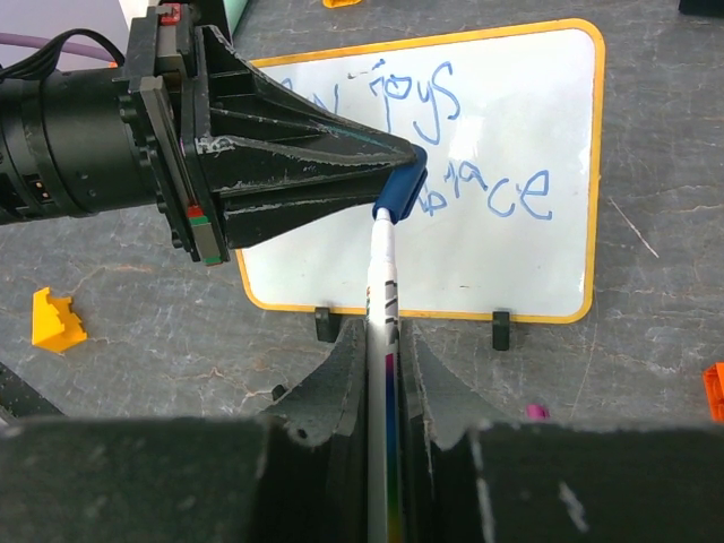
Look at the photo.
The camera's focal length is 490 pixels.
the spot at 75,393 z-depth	514 millimetres
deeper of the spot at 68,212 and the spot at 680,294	the spot at 680,294
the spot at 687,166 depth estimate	410 millimetres
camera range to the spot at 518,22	544 millimetres
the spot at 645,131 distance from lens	437 millimetres
